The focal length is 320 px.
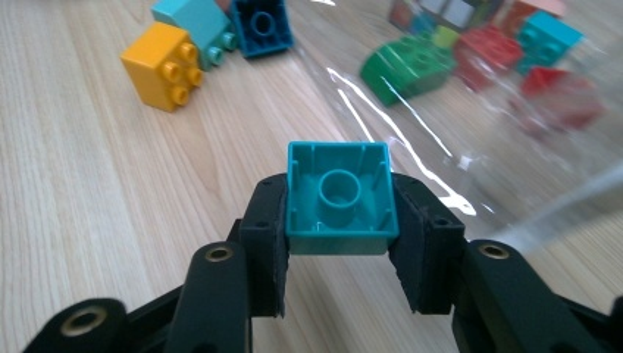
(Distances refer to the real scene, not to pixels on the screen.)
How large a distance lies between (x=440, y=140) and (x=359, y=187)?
4.38 inches

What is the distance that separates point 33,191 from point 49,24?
12.6 centimetres

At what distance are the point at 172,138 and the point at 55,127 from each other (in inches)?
2.38

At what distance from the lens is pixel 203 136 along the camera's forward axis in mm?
170

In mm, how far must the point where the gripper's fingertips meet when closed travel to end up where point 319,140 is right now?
69

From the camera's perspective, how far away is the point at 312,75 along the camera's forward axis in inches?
7.87

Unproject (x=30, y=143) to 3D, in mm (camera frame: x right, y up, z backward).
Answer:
(-140, 17, -159)

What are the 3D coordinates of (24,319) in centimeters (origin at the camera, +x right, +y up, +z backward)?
(-10.8, -5.4, -12.0)

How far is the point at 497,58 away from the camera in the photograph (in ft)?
0.642

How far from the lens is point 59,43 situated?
19.5cm

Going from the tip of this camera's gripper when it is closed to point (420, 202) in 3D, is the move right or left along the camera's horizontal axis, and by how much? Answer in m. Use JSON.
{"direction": "right", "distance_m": 0.019}

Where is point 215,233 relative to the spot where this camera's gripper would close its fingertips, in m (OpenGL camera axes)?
(-0.052, -0.019, -0.032)

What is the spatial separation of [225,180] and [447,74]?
5.71 inches

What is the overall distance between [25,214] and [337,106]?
16.0 cm

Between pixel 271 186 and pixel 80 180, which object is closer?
pixel 271 186

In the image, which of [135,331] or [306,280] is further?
[306,280]

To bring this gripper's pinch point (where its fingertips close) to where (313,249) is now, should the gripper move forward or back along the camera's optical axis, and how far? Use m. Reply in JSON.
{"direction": "back", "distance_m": 0.021}

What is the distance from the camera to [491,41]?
201 millimetres

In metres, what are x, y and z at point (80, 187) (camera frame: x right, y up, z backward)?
(-0.108, -0.005, -0.149)

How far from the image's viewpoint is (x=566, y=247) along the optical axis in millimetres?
155

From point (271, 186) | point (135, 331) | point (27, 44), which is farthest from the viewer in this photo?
point (27, 44)

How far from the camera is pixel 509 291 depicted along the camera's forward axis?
0.185 feet

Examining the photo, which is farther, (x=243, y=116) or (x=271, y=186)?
(x=243, y=116)

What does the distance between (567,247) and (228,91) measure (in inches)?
7.71

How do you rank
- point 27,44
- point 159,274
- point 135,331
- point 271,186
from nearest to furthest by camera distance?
1. point 135,331
2. point 271,186
3. point 159,274
4. point 27,44

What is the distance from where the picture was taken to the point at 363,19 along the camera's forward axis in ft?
0.766

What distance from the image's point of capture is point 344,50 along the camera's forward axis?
21.4cm
